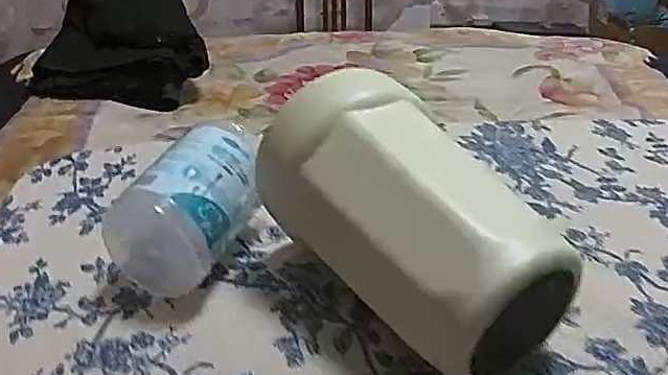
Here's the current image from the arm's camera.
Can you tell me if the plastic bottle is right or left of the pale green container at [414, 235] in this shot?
left
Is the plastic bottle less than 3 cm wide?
no
